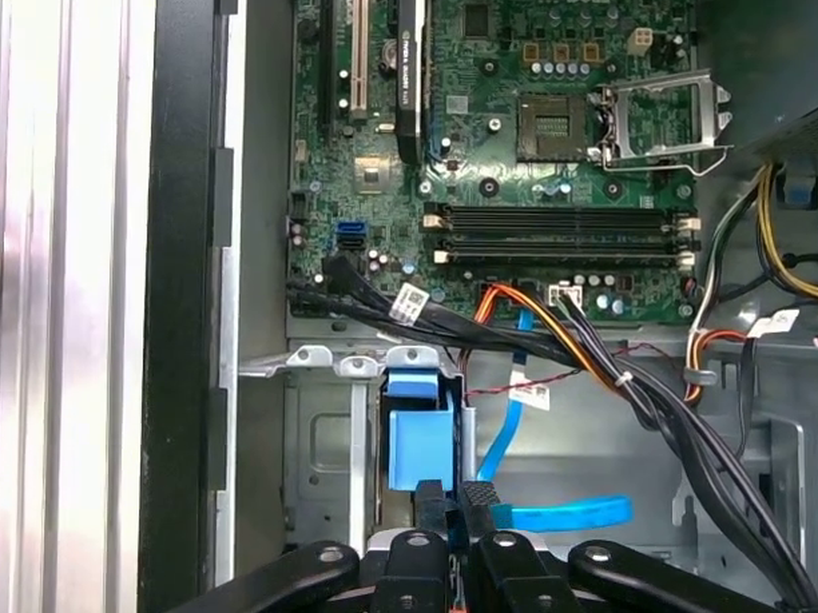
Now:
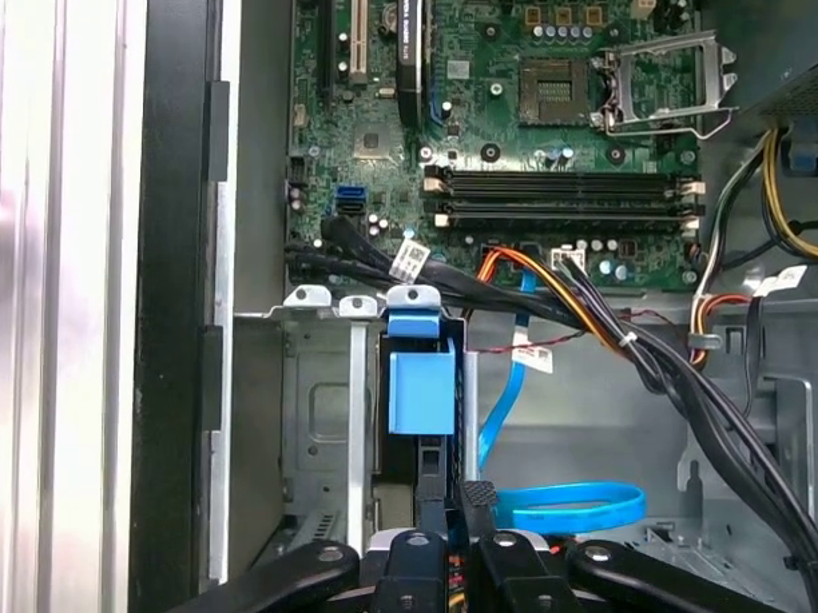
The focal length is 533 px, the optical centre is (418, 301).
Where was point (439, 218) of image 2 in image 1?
[438, 255]
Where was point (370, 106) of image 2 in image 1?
[371, 141]
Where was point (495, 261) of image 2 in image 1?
[493, 298]
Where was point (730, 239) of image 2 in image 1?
[725, 272]
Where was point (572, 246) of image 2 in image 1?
[570, 282]
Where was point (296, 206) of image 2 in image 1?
[297, 241]
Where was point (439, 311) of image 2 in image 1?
[437, 370]
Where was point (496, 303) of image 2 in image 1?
[494, 344]
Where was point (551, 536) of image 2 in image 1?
hidden
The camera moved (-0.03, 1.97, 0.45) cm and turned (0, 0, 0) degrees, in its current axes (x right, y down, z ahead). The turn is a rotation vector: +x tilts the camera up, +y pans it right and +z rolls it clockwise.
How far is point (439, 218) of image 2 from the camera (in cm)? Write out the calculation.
Same point in image 1: (438, 255)
Lens distortion: small
Without the rotation = (438, 255) rotated by (0, 0, 0) degrees = (438, 255)
Parallax in y = 255 - 218 = 37 px
Pixels from centre = 255 - 301 = -46 px
Depth = (focal length * move down - pixels from centre * move ahead) / parallax = (533 * 1.97 - (-46) * 0.45) / 37 = (1050.01 - (-20.7)) / 37 = 1070.71 / 37 = 28.9 cm
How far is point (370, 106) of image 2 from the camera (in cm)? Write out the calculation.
Same point in image 1: (371, 141)
Lens distortion: small
Without the rotation = (371, 141) rotated by (0, 0, 0) degrees = (371, 141)
Parallax in y = 141 - 106 = 35 px
Pixels from centre = 141 - 301 = -160 px
Depth = (focal length * move down - pixels from centre * move ahead) / parallax = (533 * 1.97 - (-160) * 0.45) / 35 = (1050.01 - (-72)) / 35 = 1122.01 / 35 = 32.1 cm
